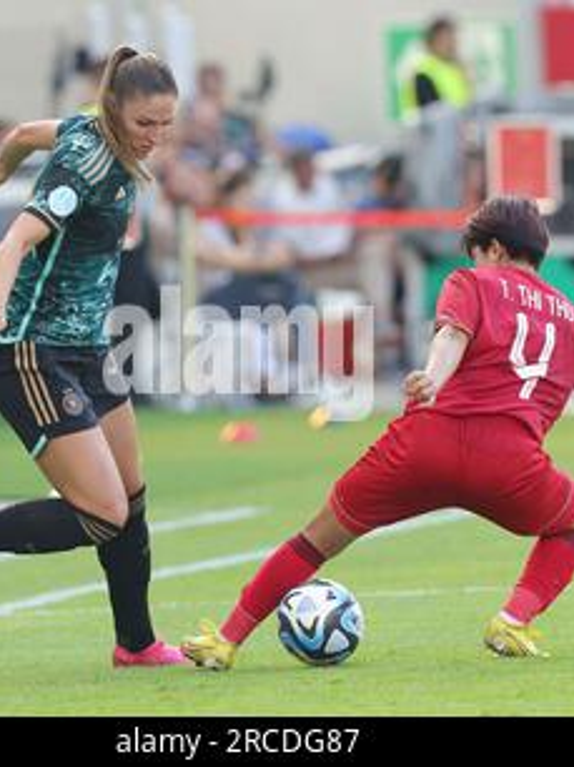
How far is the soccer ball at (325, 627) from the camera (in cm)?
1012.5
